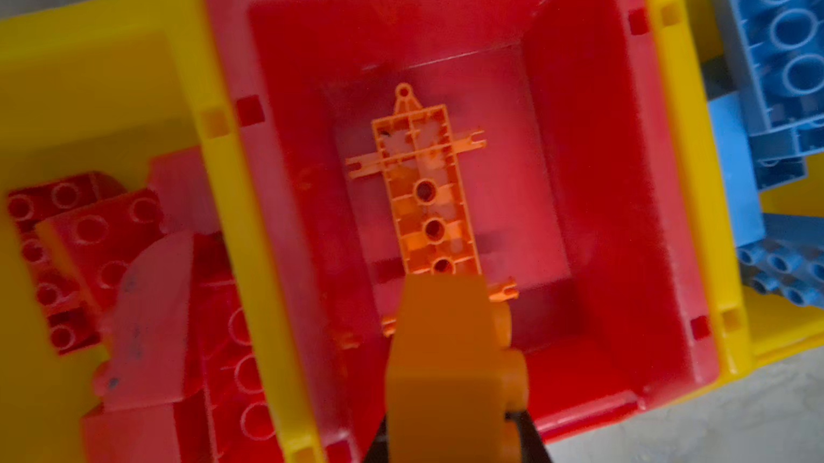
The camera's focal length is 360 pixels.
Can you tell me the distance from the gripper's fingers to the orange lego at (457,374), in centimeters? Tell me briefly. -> Distance from the claw tips to the orange lego at (457,374) is estimated at 4.1 cm.
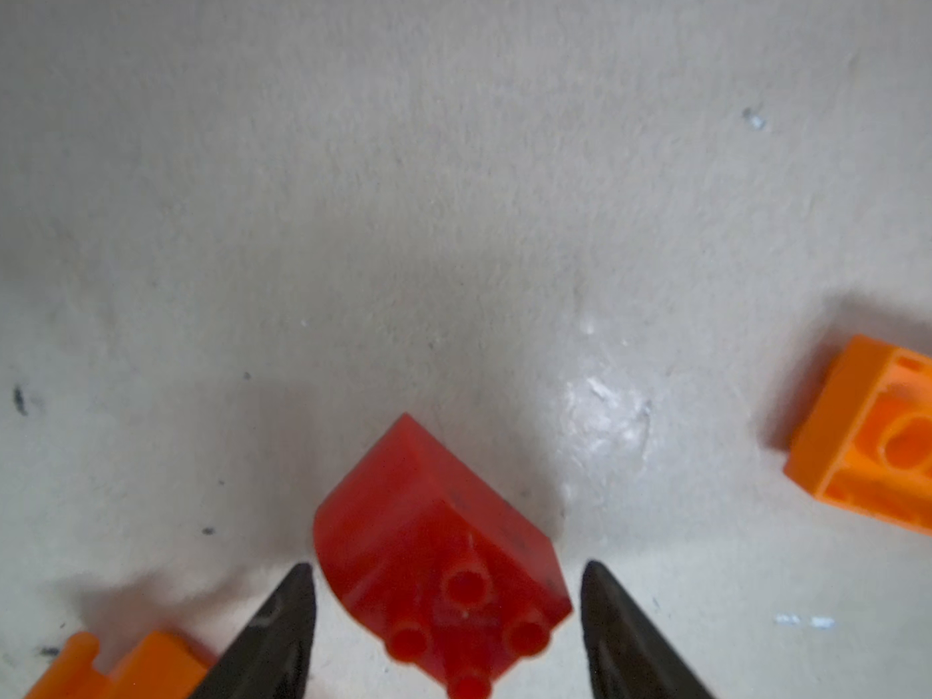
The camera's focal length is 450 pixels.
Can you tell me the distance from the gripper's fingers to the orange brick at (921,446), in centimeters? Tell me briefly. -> Distance from the claw tips to the orange brick at (921,446) is estimated at 10.1 cm.
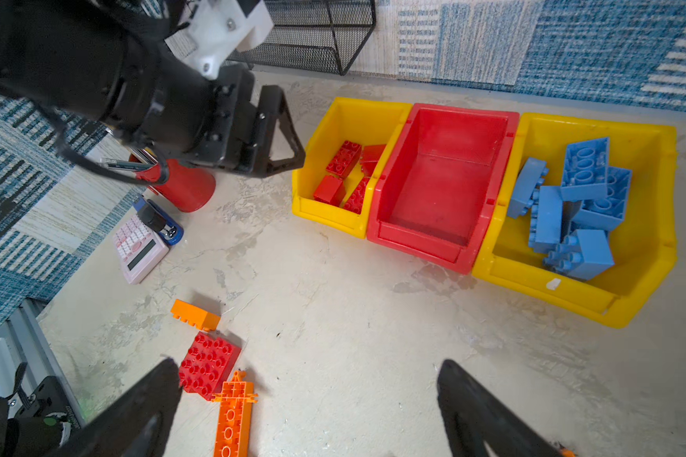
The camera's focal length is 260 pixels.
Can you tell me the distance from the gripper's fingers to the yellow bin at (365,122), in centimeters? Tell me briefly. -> Distance from the claw tips to the yellow bin at (365,122) is estimated at 39.3 cm.
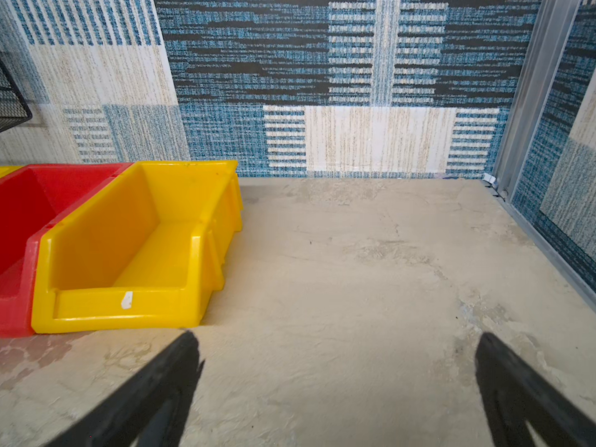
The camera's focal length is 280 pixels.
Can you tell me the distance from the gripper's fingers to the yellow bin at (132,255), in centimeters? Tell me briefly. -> Distance from the claw tips to the yellow bin at (132,255) is estimated at 30.9 cm.
